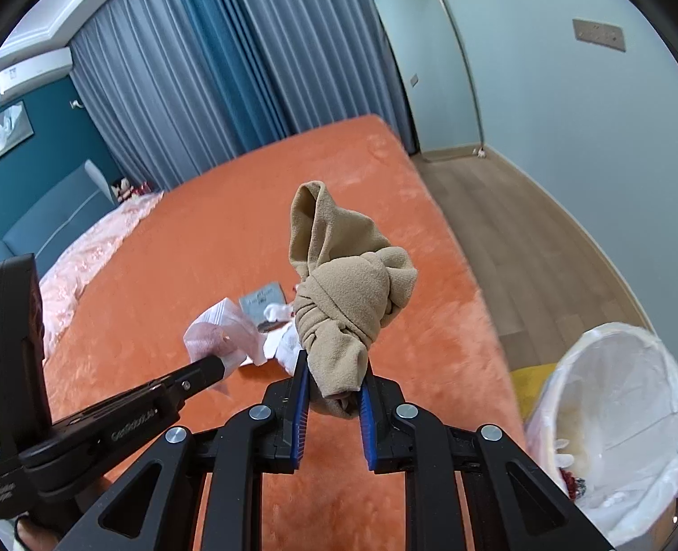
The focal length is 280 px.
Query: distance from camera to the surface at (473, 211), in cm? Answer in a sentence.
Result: Looking through the camera, the surface at (473, 211) is about 125.2 cm away.
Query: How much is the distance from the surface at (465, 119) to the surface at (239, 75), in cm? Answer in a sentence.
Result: Measured point to point, the surface at (465, 119) and the surface at (239, 75) are 158.6 cm apart.
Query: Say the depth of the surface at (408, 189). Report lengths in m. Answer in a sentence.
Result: The surface at (408, 189) has a depth from the camera of 0.579 m.
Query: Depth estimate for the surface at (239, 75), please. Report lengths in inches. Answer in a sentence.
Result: From where the picture was taken, the surface at (239, 75) is about 55.7 in away.
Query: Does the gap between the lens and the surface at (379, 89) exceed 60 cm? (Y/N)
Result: Y
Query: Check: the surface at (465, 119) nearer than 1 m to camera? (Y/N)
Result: N
